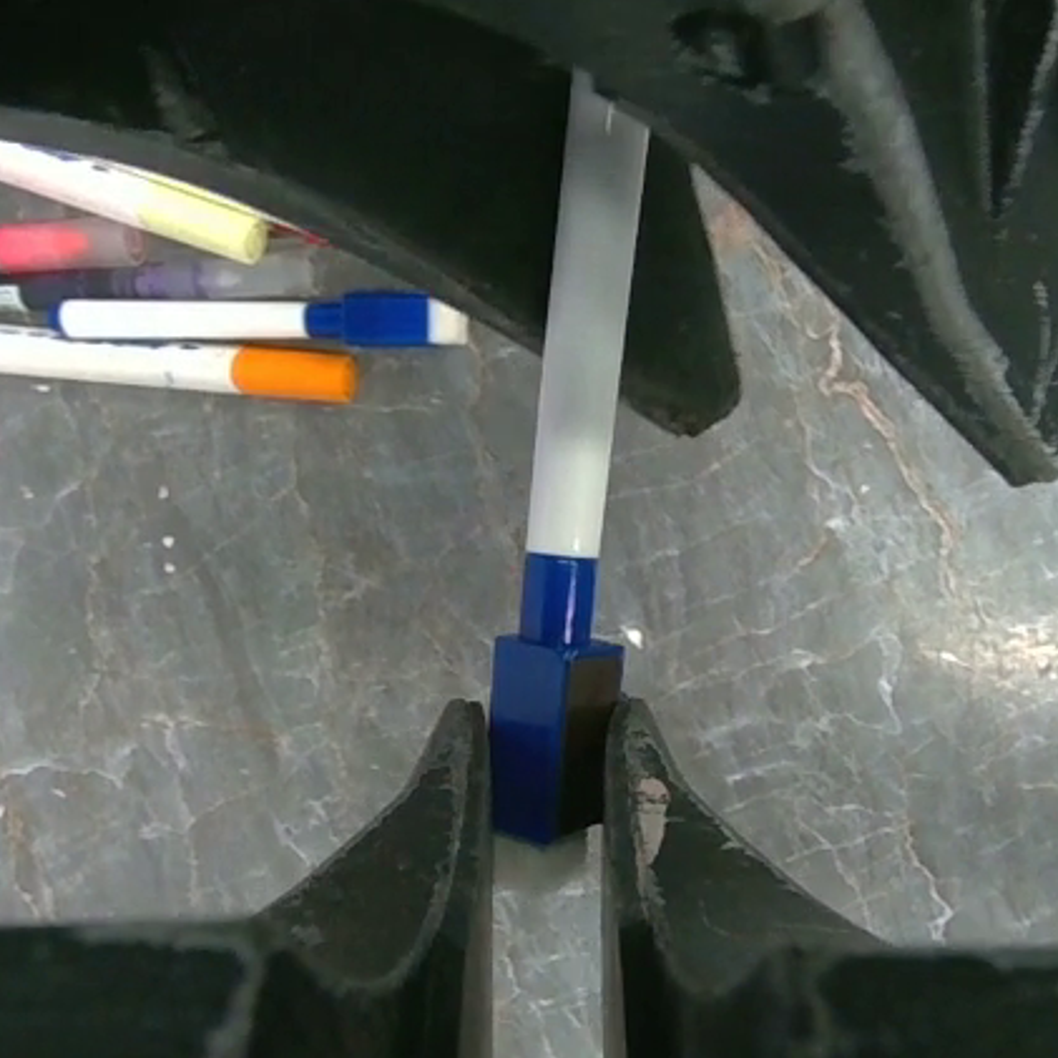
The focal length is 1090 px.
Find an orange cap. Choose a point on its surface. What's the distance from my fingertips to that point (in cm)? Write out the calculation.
Where the fingertips would meet: pixel (553, 725), depth ≈ 14.9 cm
Orange cap: pixel (272, 373), depth ≈ 28.0 cm
Forward = object depth - fingertip depth = 28.0 - 14.9 = 13.1 cm
Right of the fingertips ≈ -7.4 cm
Down from the fingertips ≈ -7.4 cm
Total distance = sqrt(forward^2 + right^2 + down^2) = sqrt(13.1^2 + (-7.4)^2 + (-7.4)^2) = 16.8 cm
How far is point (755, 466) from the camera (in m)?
0.271
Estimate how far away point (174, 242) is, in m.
0.284
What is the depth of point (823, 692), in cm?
27.7
